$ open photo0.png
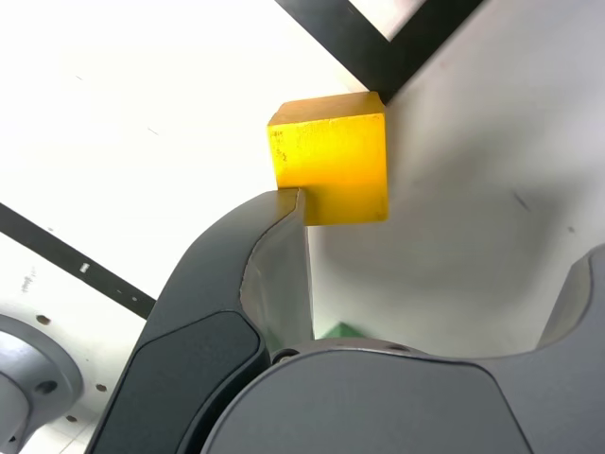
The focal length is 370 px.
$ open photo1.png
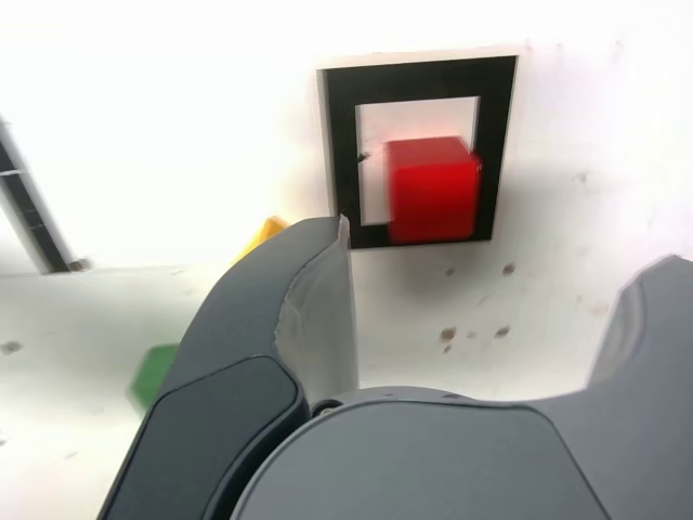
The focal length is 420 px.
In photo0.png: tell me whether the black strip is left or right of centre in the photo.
left
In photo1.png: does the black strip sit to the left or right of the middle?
right
